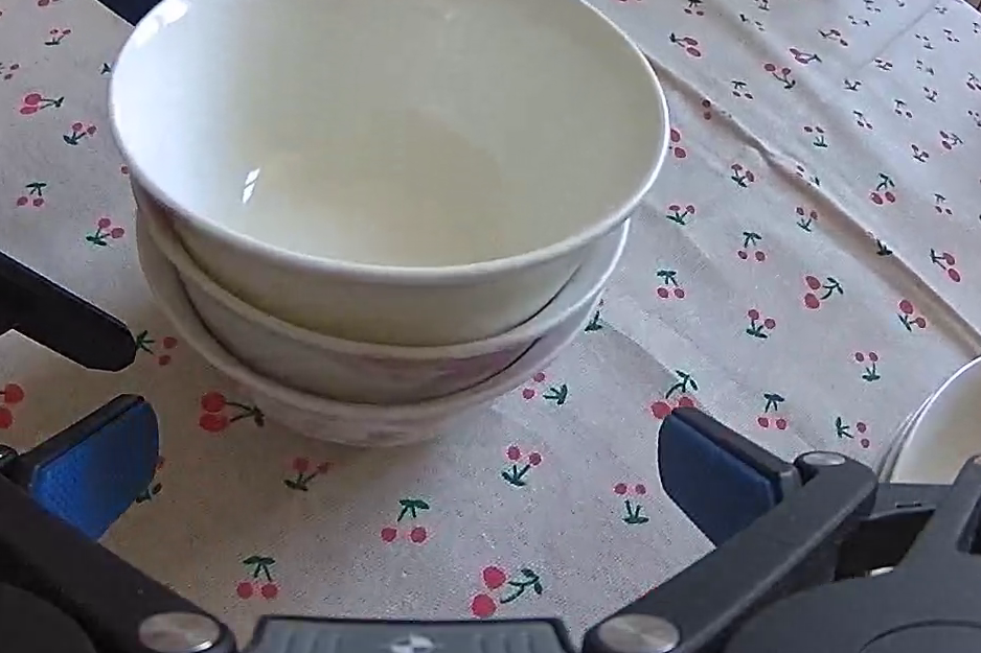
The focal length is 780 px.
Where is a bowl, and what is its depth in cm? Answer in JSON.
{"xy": [387, 140], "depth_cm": 17.8}
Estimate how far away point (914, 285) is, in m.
0.251
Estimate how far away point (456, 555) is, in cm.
18.1
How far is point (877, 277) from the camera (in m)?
0.253
